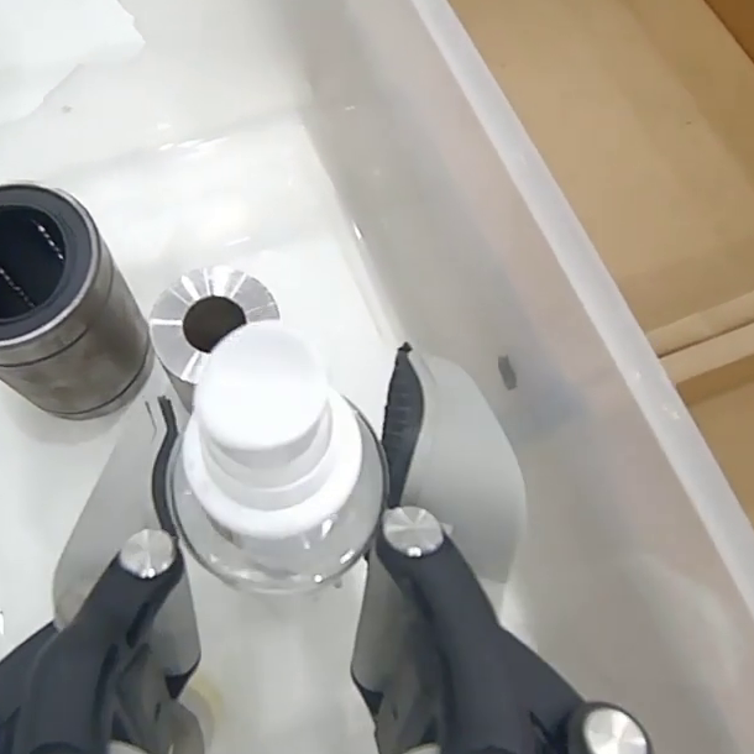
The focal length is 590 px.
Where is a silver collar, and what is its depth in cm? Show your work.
Location: (211, 317)
Edges: (161, 364), (249, 274)
Apparent size = sqrt((249 - 161)^2 + (364 - 274)^2) = 126 px
Physical size ≈ 3.7 cm
Distance = focal length * physical size / apparent size = 590 * 3.7 / 126 = 17.3 cm
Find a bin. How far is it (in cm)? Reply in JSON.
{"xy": [519, 181], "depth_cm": 13.2}
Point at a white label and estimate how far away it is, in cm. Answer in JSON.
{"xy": [9, 36], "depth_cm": 18.3}
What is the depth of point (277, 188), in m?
0.243
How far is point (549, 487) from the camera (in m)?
0.160
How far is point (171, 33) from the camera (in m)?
0.202
